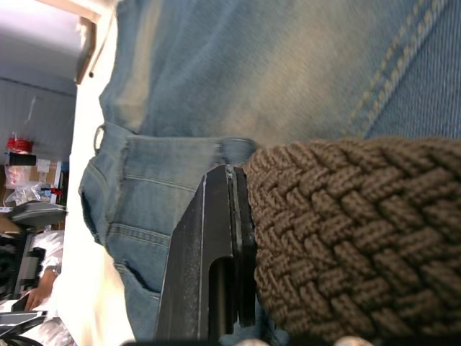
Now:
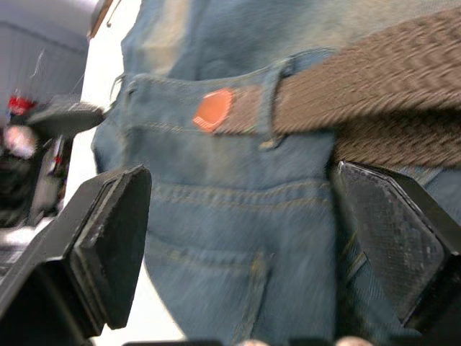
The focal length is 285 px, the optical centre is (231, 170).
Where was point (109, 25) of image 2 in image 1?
[91, 75]
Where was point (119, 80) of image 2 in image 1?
[100, 129]
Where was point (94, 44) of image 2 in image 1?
[80, 90]
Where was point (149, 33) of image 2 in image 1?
[122, 89]
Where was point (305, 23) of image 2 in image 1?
[228, 101]
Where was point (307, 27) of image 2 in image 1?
[230, 104]
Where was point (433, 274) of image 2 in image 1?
on the gripper
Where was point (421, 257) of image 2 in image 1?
on the gripper
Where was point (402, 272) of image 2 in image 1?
on the gripper
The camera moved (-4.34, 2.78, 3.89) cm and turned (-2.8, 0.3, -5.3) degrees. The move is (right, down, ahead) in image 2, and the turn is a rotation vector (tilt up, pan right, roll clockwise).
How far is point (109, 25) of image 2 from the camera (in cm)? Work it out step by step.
Match in image 1: (91, 75)
Lens distortion: small
With the camera's turn undone = (91, 75) rotated by (2.8, -0.3, 5.3) degrees = (97, 46)
Disparity in y = 46 - 25 = 21 px
Pixels from centre = 46 - 170 = -124 px
Depth = (focal length * move down - pixels from centre * move ahead) / disparity = (285 * 2.78 - (-124) * 3.89) / 21 = (792.3 - (-482.36)) / 21 = 1274.66 / 21 = 60.7 cm
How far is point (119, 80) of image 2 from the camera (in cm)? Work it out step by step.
Match in image 1: (100, 129)
Lens distortion: small
With the camera's turn undone = (100, 129) rotated by (2.8, -0.3, 5.3) degrees = (102, 102)
Disparity in y = 102 - 80 = 22 px
Pixels from centre = 102 - 170 = -68 px
Depth = (focal length * move down - pixels from centre * move ahead) / disparity = (285 * 2.78 - (-68) * 3.89) / 22 = (792.3 - (-264.52)) / 22 = 1056.82 / 22 = 48.0 cm
